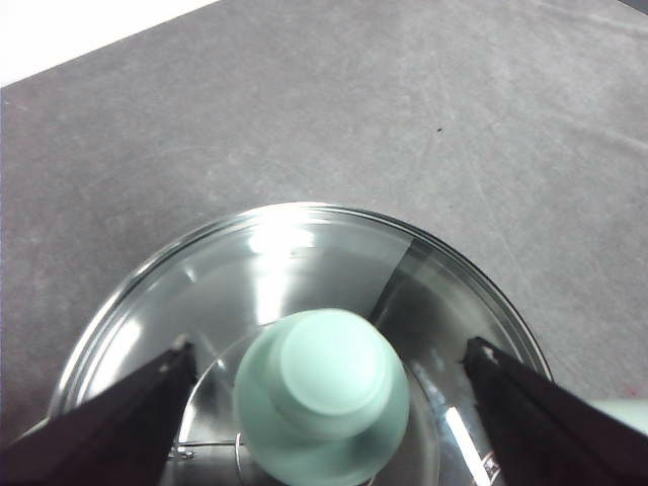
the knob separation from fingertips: 16 millimetres
